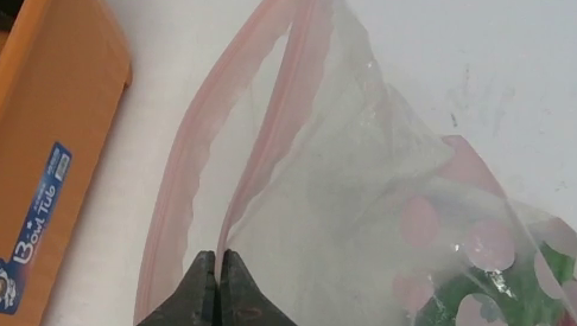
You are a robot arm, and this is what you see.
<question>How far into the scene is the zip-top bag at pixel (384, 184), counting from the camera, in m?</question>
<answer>0.389 m</answer>
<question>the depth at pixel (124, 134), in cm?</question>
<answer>43.4 cm</answer>
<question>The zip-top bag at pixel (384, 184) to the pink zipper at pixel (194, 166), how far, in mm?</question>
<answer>152 mm</answer>
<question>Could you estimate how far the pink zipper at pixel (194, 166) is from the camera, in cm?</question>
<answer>42.0 cm</answer>
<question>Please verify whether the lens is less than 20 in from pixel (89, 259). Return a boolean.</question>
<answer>true</answer>
